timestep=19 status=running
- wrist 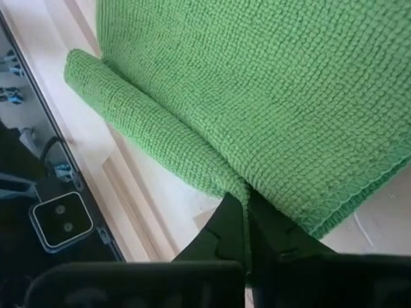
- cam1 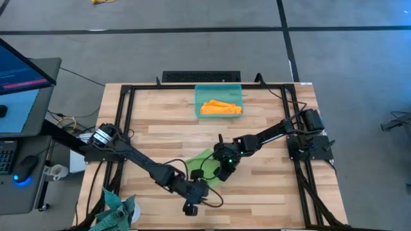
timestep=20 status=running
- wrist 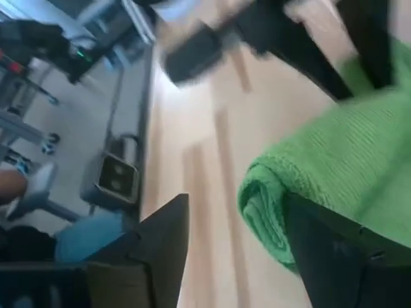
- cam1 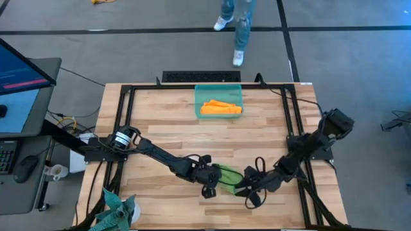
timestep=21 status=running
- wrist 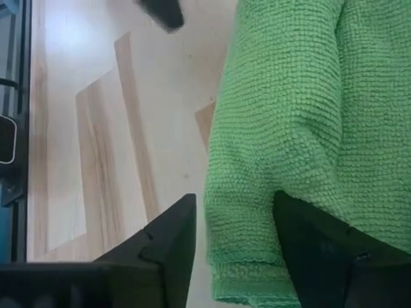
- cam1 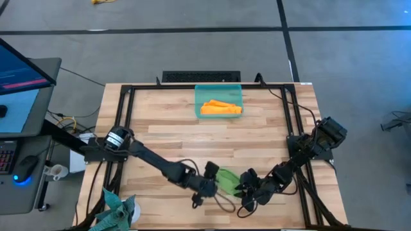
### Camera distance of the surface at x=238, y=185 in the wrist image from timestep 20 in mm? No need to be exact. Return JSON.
{"value_mm": 217}

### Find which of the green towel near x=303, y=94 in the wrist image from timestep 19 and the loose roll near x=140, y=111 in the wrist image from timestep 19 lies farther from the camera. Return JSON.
{"value": "loose roll"}

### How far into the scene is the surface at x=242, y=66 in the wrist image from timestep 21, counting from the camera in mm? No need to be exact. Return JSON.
{"value_mm": 116}

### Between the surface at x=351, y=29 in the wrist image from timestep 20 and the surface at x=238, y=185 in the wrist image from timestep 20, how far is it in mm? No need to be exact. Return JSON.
{"value_mm": 129}

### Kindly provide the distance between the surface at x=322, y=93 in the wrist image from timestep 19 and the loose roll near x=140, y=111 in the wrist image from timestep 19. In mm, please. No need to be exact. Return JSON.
{"value_mm": 81}

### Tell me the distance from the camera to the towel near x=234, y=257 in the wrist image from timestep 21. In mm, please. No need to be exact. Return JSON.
{"value_mm": 106}

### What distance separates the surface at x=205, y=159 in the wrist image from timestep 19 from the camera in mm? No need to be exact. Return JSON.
{"value_mm": 114}

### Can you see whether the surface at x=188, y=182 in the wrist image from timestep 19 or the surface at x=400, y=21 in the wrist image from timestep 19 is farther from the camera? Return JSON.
{"value": "surface at x=188, y=182 in the wrist image from timestep 19"}

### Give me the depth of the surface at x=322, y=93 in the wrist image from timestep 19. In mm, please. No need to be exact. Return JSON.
{"value_mm": 91}

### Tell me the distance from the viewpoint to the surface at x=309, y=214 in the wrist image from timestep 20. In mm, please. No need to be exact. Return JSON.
{"value_mm": 84}

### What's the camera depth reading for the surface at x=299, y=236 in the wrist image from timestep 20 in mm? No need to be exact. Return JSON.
{"value_mm": 89}

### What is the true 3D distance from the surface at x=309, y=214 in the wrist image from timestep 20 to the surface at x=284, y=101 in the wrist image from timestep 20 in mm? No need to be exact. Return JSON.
{"value_mm": 158}

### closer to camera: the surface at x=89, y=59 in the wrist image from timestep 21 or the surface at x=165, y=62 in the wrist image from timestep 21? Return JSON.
{"value": "surface at x=165, y=62 in the wrist image from timestep 21"}

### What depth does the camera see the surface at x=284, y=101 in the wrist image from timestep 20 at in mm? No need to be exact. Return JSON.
{"value_mm": 225}

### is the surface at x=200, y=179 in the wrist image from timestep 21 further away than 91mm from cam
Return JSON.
{"value": true}

